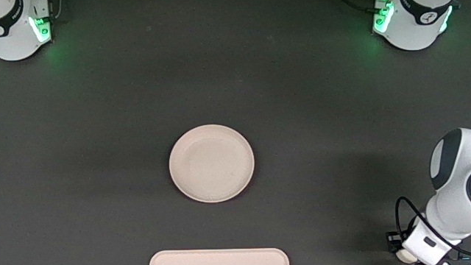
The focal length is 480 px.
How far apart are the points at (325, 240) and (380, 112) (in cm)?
35.4
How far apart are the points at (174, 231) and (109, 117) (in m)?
0.342
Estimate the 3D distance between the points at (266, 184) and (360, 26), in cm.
51.4
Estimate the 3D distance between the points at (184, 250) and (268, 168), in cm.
27.8
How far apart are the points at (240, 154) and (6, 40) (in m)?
0.654
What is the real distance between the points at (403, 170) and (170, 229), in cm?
55.7
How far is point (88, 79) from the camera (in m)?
1.239
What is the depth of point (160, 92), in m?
1.213
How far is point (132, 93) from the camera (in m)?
1.216
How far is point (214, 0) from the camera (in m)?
1.299
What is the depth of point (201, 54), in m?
1.238
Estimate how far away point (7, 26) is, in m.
1.166
